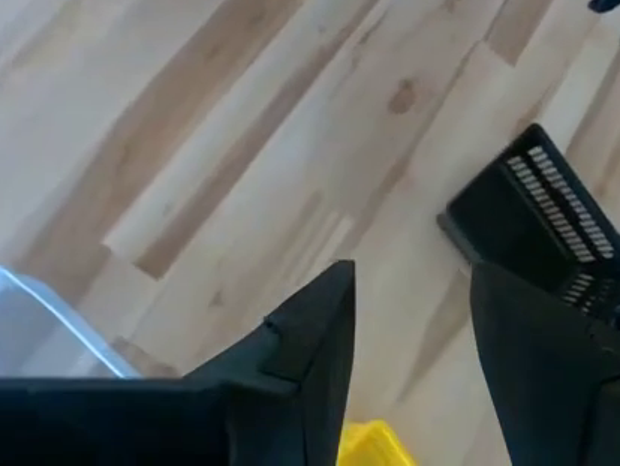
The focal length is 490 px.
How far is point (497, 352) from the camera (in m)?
0.088
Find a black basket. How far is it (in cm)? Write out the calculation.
Position in the image: (553, 219)
Endpoints: (483, 168), (612, 321)
Apparent size = √((612 − 483)² + (321 − 168)²) = 200 px
Physical size ≈ 16.4 cm
Distance = focal length × physical size / apparent size = 490 × 16.4 / 200 = 40.2 cm
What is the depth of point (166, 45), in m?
0.345
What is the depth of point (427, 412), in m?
0.380
